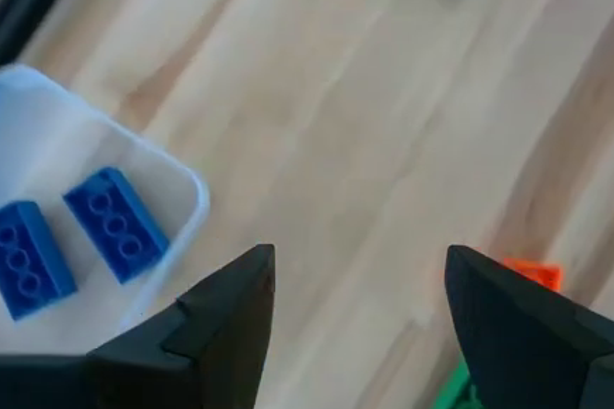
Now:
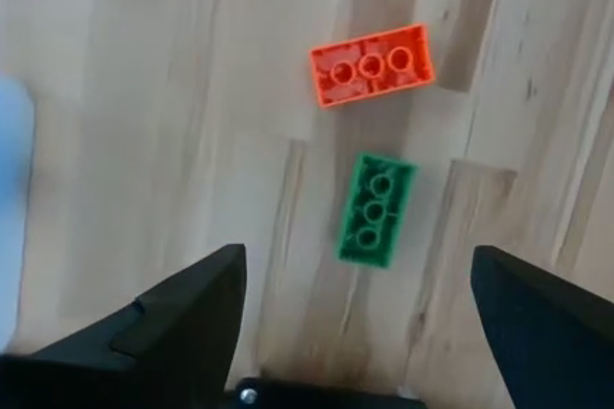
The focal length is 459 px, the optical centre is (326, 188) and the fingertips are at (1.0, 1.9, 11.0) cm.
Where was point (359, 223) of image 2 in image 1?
out of view
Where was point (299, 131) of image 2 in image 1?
[419, 314]
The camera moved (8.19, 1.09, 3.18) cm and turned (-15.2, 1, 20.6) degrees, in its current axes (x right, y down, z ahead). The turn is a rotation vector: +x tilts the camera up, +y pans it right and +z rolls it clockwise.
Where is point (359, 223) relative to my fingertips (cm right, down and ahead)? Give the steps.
Same point in image 1: out of view, so can't triangulate
Depth by eye: about 27.0 cm
Right of the camera = (x - centre x) * depth / focal length = (359 - 326) * 27.0 / 459 = 1.9 cm
Down from the camera = (y - centre y) * depth / focal length = (223 - 188) * 27.0 / 459 = 2.1 cm
Offset = (right, down, depth) - fingertips = (1.9, 2.1, 27.0) - (1.0, 1.9, 11.0) = (0.9, 0.2, 16.0) cm
Between the fingers? no
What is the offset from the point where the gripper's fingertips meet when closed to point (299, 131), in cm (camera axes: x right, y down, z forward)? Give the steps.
Same point in image 1: (419, 314)
Lens distortion: small
Without the rotation = (419, 314) rotated by (15.2, -1, -20.6) degrees = (424, 154)
Disparity in x = 424 - 299 = 125 px
Pixels from centre = 424 - 326 = 98 px
Depth = (focal length * move right - pixels from centre * move ahead) / disparity = (459 * 8.19 - 98 * 3.18) / 125 = (3759.21 - 311.64) / 125 = 3447.57 / 125 = 27.6 cm
Right of the camera = (x - centre x) * depth / focal length = (299 - 326) * 27.6 / 459 = -1.6 cm
Down from the camera = (y - centre y) * depth / focal length = (131 - 188) * 27.6 / 459 = -3.4 cm
Offset = (right, down, depth) - fingertips = (-1.6, -3.4, 27.6) - (1.0, 1.9, 11.0) = (-2.6, -5.3, 16.6) cm
Between the fingers? no
